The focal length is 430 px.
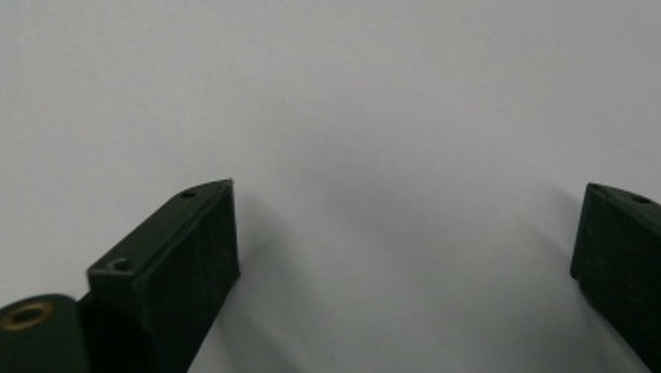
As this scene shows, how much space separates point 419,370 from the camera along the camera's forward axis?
94 millimetres

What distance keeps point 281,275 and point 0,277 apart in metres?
0.07

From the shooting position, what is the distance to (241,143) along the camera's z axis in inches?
4.82

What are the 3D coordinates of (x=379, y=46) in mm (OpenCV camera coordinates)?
(16, -45, 135)

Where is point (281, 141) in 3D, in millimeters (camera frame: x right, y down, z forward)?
(-14, -13, 122)

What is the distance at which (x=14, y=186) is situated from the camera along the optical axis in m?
0.12

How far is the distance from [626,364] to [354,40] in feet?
0.37

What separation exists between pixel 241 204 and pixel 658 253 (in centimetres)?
9.0

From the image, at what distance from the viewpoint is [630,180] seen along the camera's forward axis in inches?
4.31

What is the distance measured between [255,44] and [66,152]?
0.06 m

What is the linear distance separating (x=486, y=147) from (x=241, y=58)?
80 millimetres

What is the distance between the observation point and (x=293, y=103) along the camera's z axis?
0.417 ft

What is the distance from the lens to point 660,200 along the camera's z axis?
0.11 metres

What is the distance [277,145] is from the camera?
12.1 centimetres

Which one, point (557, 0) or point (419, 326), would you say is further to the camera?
point (557, 0)

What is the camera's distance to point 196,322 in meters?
0.07

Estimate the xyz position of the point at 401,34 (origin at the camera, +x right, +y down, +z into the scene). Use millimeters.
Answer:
(23, -49, 136)

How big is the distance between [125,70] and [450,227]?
10.9 centimetres

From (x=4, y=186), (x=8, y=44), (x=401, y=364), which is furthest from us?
(x=8, y=44)

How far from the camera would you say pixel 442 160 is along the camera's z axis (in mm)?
116

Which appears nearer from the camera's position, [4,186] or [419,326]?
[419,326]

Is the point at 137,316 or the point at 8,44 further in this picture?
the point at 8,44

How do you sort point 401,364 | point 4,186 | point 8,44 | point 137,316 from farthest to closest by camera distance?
point 8,44 → point 4,186 → point 401,364 → point 137,316
